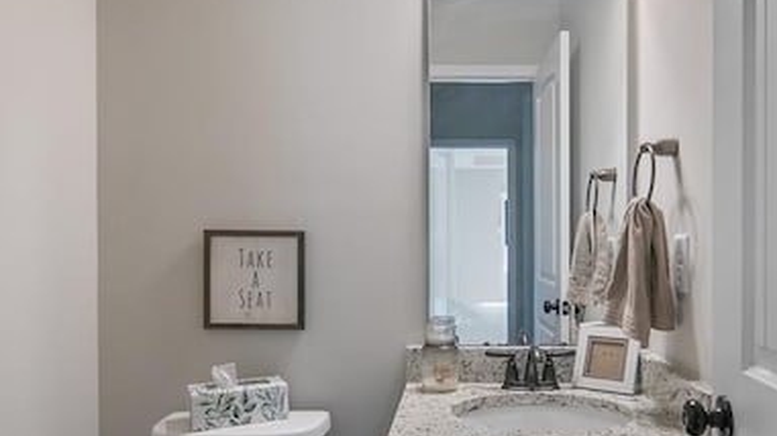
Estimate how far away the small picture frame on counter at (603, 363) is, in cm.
172.9
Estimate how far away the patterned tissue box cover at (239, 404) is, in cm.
170.0
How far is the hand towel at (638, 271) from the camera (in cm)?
148.8
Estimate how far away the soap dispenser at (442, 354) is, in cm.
178.1
